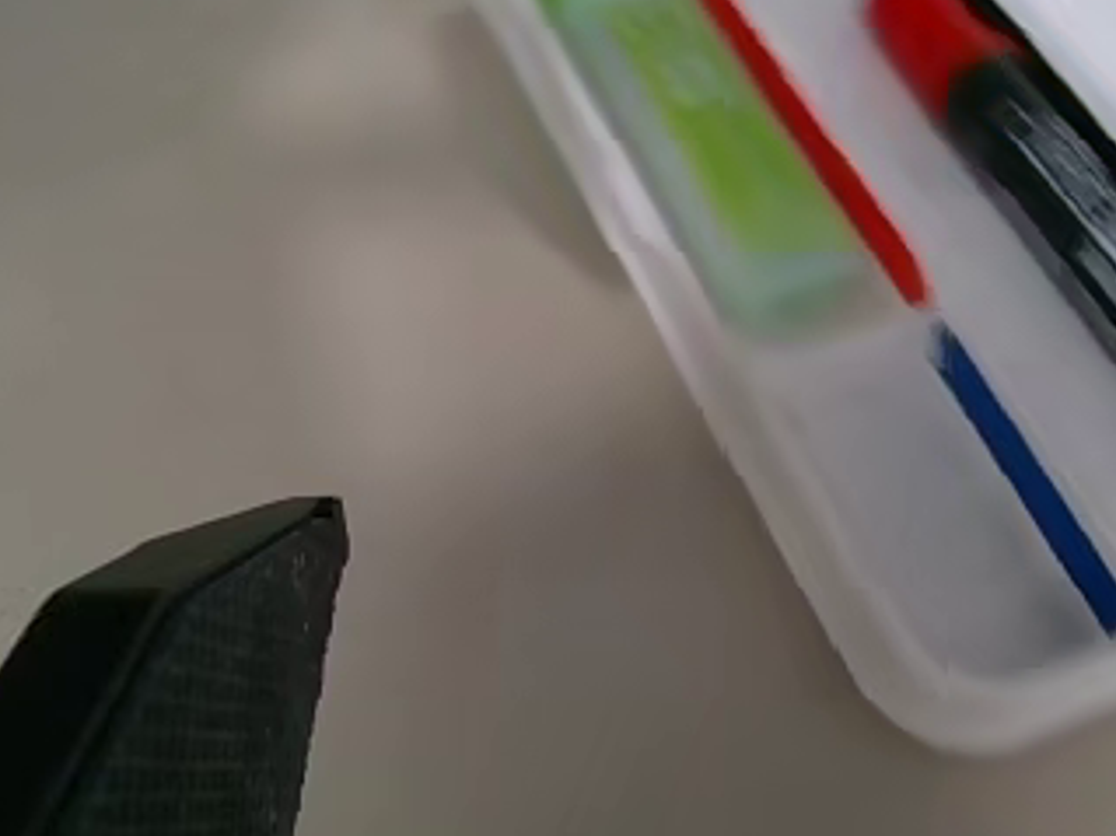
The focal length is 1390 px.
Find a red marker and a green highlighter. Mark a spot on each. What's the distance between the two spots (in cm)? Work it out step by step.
Red marker: at (781, 96), depth ≈ 23.4 cm
Green highlighter: at (774, 253), depth ≈ 21.7 cm
Gap in the image plane ≈ 2.9 cm
Depth gap = 23.4 − 21.7 = 1.7 cm
Straight-line distance = √(gap in the image plane² + depth gap²) = √(2.9² + 1.7²) = 3.4 cm
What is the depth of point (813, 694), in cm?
19.3
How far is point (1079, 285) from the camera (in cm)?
22.2
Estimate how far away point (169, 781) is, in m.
0.070
